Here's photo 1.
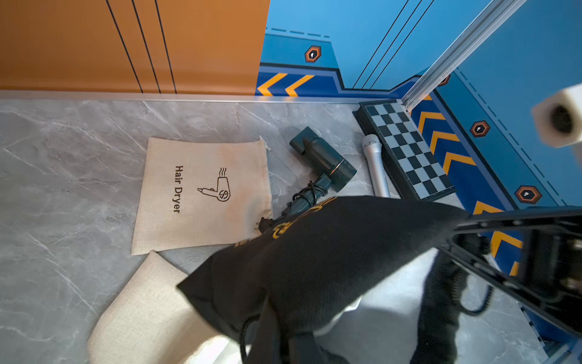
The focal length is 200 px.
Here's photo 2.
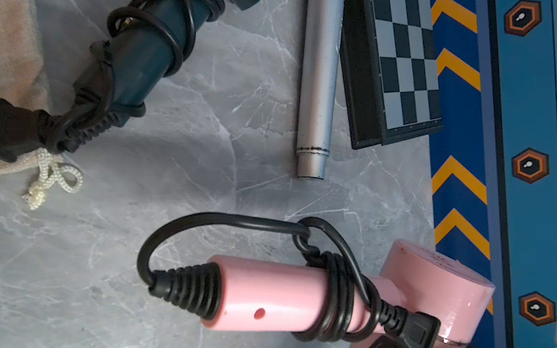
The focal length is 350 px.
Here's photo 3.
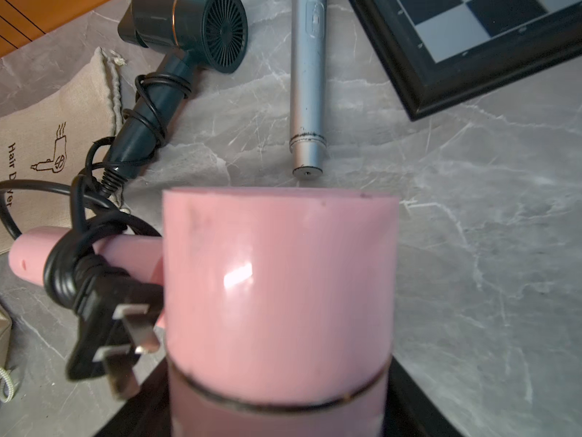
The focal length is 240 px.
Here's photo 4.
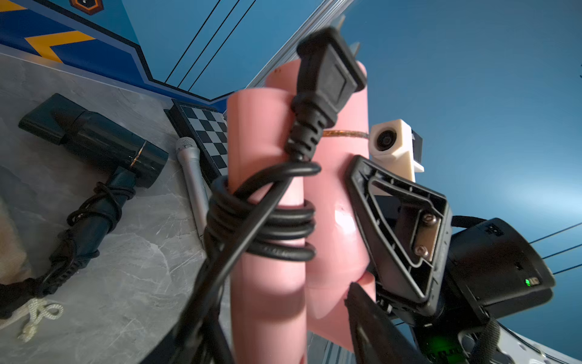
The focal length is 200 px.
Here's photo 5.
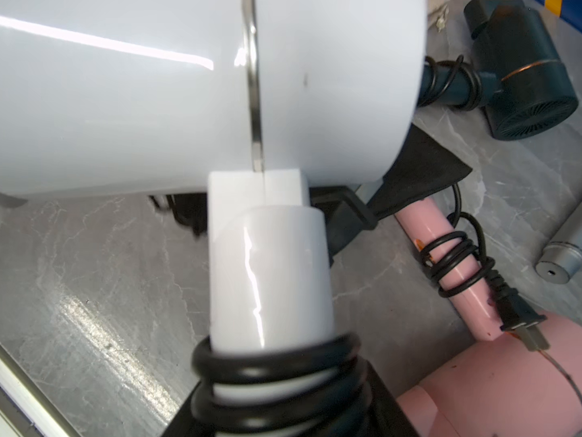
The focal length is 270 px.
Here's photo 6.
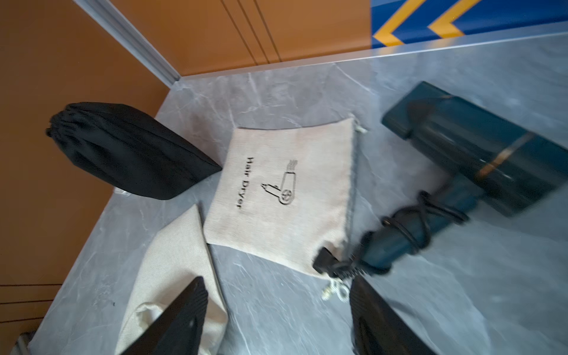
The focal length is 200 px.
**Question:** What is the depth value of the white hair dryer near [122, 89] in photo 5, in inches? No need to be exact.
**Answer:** ~2 inches.

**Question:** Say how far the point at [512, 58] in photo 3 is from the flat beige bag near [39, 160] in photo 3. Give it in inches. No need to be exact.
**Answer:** ~20 inches.

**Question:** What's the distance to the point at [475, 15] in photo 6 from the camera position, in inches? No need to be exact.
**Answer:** ~12 inches.

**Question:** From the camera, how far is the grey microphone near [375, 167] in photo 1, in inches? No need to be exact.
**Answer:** ~21 inches.

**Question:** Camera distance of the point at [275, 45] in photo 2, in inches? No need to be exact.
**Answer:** ~13 inches.

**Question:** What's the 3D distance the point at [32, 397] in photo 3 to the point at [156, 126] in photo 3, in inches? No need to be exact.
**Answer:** ~11 inches.

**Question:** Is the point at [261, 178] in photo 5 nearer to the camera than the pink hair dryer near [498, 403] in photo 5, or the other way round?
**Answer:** The point at [261, 178] in photo 5.

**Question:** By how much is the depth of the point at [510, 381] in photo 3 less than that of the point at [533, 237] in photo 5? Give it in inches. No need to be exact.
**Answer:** 5 inches.

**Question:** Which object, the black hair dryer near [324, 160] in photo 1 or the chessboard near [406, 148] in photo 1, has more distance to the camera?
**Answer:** The chessboard.

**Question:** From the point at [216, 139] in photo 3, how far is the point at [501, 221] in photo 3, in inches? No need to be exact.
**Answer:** ~10 inches.

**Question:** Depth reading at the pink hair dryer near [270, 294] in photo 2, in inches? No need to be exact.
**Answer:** ~6 inches.

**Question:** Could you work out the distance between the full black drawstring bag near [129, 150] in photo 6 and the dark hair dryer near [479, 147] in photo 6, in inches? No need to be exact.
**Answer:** ~17 inches.

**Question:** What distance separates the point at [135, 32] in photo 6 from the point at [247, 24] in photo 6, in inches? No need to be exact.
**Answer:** ~14 inches.

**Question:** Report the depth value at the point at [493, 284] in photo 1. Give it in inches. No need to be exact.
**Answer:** ~5 inches.

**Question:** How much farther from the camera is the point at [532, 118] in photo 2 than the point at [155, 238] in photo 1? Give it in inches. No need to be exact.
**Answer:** 7 inches.

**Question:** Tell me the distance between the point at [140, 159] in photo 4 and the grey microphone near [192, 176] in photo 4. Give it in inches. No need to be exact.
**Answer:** ~5 inches.

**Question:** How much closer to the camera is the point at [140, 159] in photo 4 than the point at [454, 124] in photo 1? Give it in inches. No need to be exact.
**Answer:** 13 inches.

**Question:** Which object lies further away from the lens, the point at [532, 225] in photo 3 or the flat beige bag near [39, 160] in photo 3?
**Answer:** The flat beige bag near [39, 160] in photo 3.

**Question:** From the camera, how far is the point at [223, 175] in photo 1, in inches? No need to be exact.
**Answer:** ~17 inches.

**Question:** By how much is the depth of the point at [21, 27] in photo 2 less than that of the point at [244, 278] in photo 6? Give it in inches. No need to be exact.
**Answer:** 4 inches.

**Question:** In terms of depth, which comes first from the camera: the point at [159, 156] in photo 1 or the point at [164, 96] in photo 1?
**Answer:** The point at [159, 156] in photo 1.

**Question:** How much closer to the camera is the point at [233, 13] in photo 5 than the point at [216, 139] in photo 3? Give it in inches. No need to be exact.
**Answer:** 8 inches.

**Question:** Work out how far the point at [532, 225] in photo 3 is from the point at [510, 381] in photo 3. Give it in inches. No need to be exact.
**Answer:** ~4 inches.

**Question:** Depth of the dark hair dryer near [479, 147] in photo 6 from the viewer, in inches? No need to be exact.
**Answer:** ~7 inches.

